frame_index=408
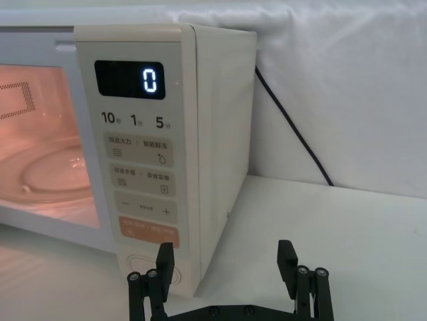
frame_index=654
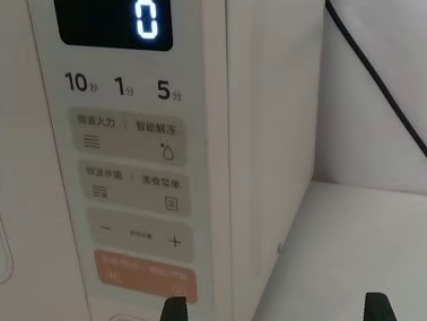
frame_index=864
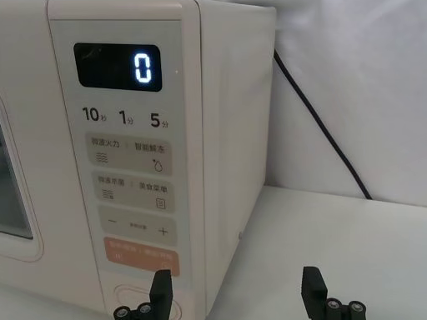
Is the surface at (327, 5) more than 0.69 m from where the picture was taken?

nope

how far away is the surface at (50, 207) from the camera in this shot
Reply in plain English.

Depth: 0.245 m.

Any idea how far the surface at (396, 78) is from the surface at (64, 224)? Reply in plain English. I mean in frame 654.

It's about 0.342 m.

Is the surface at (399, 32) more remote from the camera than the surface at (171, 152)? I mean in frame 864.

yep

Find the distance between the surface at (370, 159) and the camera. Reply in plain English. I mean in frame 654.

Close to 0.483 m.

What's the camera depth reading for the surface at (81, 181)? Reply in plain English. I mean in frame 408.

About 0.389 m.

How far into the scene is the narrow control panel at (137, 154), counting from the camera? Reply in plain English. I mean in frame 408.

0.201 m.

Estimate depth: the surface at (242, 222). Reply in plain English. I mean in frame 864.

The camera is 0.375 m from the surface at (242, 222).

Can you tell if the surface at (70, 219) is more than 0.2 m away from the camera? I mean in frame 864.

yep

